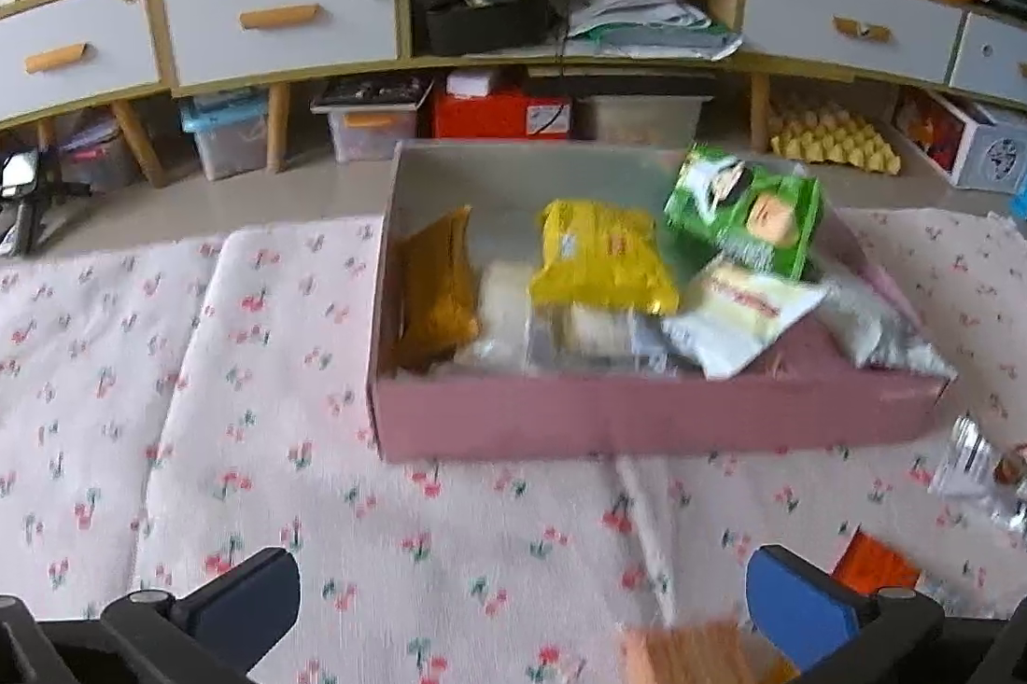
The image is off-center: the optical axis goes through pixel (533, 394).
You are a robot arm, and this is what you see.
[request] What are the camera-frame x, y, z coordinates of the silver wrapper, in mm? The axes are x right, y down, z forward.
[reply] (210, 37, 266)
